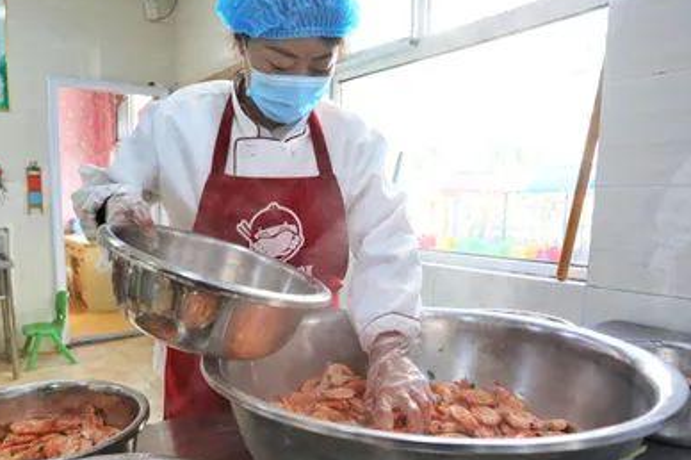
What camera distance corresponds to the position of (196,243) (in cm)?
109

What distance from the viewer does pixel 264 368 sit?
1059 mm

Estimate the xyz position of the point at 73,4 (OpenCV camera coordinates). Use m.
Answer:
(-2.44, -2.00, 4.64)

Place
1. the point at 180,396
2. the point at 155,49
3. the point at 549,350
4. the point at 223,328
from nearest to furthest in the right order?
1. the point at 223,328
2. the point at 549,350
3. the point at 180,396
4. the point at 155,49

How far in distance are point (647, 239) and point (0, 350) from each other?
15.8ft

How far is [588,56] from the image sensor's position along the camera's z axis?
93.0 inches

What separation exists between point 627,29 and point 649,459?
151cm

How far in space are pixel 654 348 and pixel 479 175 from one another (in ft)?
5.05

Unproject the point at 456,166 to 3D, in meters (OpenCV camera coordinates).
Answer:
(0.58, -0.33, 2.93)

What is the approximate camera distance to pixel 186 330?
74cm

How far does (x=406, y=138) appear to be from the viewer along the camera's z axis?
3.23 meters

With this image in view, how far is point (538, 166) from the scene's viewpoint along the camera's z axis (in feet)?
8.34

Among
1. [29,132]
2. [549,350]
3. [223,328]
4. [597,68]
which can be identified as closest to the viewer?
[223,328]

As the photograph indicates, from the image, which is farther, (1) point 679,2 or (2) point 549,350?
(1) point 679,2

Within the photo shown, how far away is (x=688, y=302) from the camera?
180 centimetres

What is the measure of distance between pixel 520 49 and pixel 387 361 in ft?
6.78

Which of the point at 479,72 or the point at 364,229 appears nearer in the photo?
the point at 364,229

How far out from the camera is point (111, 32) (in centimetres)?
487

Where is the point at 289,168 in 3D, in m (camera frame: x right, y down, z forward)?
(-0.15, -0.16, 1.40)

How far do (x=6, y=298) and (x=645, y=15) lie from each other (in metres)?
4.35

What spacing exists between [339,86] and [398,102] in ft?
1.75

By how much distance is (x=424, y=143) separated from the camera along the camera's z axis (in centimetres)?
312
